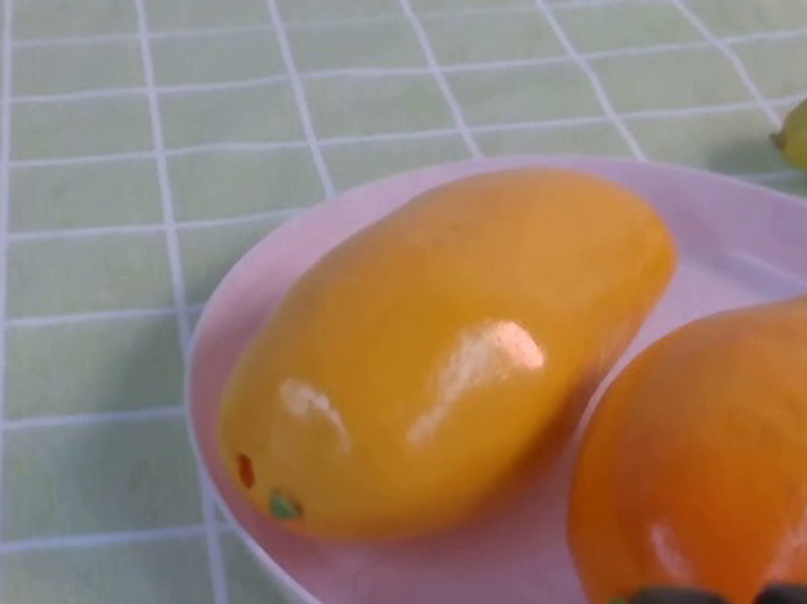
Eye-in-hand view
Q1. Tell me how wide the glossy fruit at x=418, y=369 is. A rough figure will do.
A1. 6 centimeters

